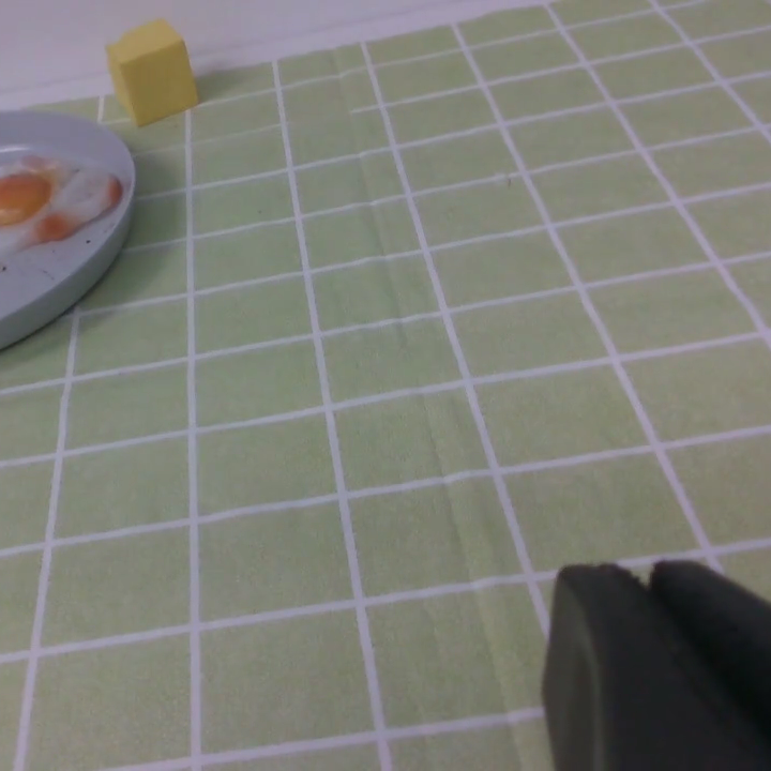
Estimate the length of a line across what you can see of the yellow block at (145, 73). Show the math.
Actual size: about 3.9 cm
Endpoints: (114, 84), (188, 60)
Apparent size = sqrt((188 - 114)^2 + (84 - 60)^2) = 78 px
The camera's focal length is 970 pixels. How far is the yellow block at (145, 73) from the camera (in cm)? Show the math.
Distance = focal length * actual size / apparent size = 970 * 3.9 / 78 = 48.5 cm
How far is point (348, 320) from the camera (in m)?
0.360
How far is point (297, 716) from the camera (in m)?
0.254
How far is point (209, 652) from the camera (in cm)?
27.2
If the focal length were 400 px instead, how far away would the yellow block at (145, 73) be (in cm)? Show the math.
Distance = focal length * actual size / apparent size = 400 * 3.9 / 78 = 20.0 cm
